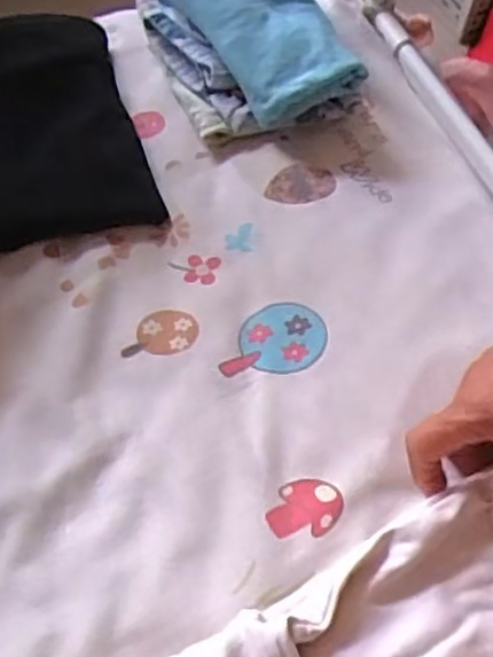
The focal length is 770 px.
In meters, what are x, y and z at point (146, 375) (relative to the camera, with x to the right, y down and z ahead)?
(-0.063, 0.029, 0.481)

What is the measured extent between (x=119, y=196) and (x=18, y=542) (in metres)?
0.243

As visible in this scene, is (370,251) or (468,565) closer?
(468,565)

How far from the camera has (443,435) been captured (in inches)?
15.90

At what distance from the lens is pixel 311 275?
20.46 inches

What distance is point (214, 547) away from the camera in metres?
0.423

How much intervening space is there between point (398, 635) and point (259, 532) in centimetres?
8.8

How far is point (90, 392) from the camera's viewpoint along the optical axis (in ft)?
1.546

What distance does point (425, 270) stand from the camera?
535 mm

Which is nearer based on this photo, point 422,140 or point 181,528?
point 181,528

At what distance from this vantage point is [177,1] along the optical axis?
59.2 cm

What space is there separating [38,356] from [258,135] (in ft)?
0.775

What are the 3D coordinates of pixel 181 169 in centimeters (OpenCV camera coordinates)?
(-4.8, -11.9, 57.2)

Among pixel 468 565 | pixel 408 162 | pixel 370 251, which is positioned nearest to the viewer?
pixel 468 565

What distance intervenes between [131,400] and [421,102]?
1.133ft

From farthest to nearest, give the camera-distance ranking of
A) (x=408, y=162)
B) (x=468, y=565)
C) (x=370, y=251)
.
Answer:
(x=408, y=162), (x=370, y=251), (x=468, y=565)

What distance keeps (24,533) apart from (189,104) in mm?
344

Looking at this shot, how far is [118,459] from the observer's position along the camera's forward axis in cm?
44.9

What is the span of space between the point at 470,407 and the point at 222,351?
0.165m

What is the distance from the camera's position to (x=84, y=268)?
51.9cm

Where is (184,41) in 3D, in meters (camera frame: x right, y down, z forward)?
(-0.049, -0.223, 0.597)

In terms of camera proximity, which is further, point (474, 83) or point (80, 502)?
point (474, 83)

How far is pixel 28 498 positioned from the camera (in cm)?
43.5
